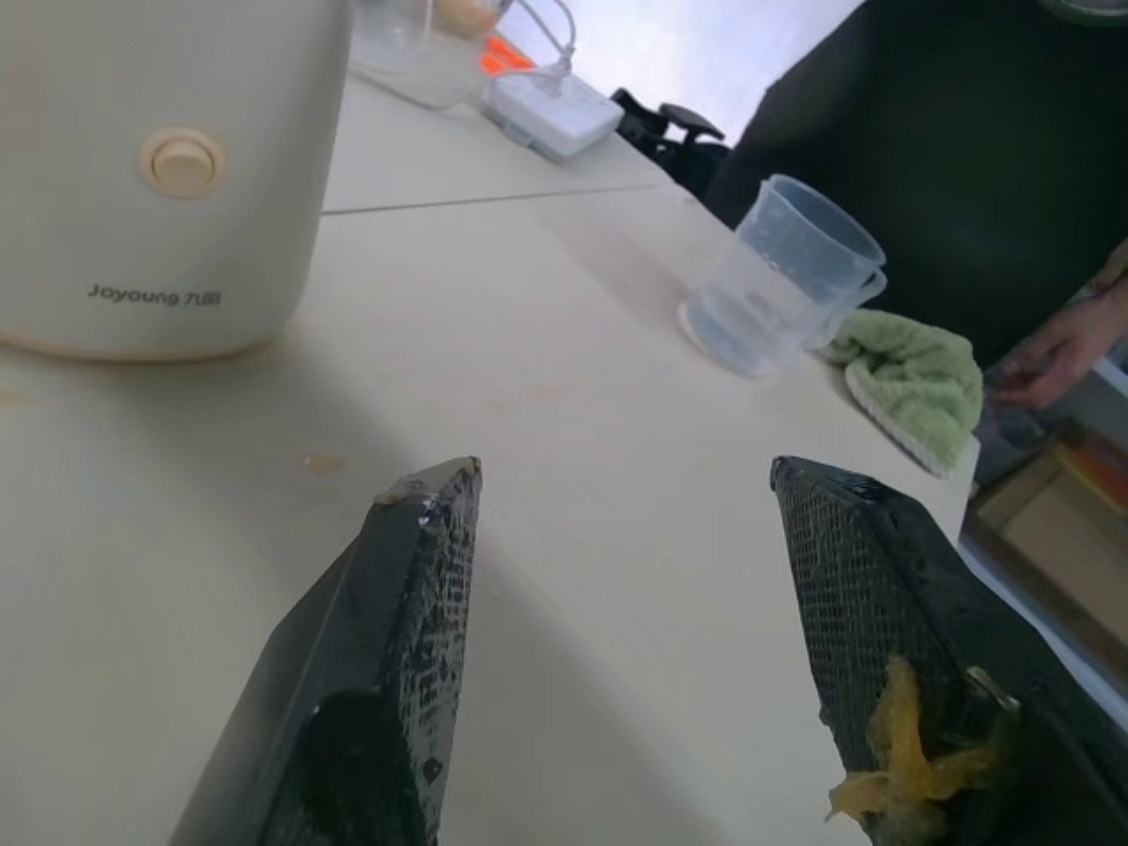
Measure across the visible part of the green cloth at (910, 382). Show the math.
Actual size ≈ 8.7 cm
Edges: (877, 420), (954, 336)
Size in pixels = √((954 - 877)² + (420 - 336)²) = 114 px
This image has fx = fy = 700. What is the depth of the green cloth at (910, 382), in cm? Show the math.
Distance = focal length × actual size / size in pixels = 700 × 8.7 / 114 = 53.4 cm
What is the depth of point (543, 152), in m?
0.570
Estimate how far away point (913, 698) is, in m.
0.064
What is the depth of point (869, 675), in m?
0.073
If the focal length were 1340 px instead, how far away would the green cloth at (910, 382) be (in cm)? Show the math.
Distance = focal length × actual size / size in pixels = 1340 × 8.7 / 114 = 102.3 cm
